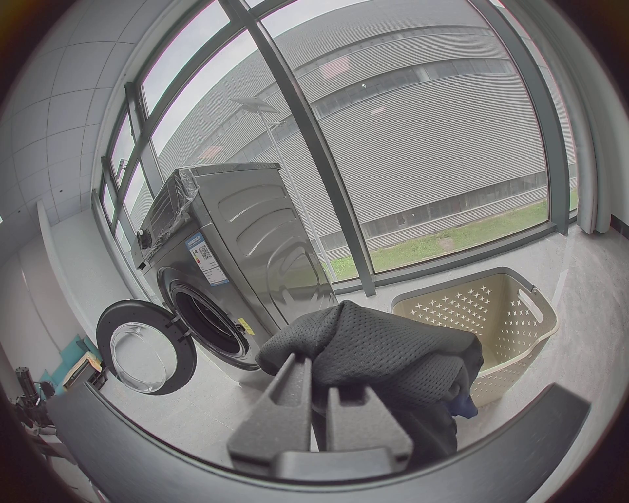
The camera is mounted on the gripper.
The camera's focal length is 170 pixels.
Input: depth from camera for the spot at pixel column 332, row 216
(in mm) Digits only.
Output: 964
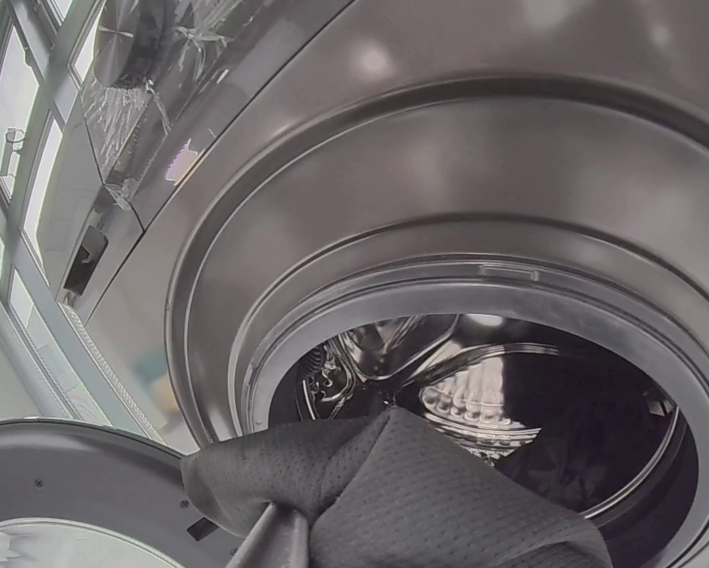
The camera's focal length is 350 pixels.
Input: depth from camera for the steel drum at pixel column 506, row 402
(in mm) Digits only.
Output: 488
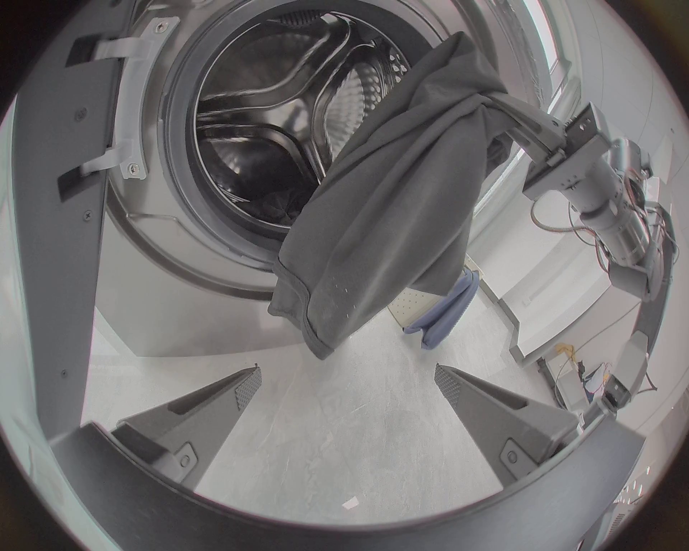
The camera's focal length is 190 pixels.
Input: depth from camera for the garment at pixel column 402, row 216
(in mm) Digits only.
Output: 117
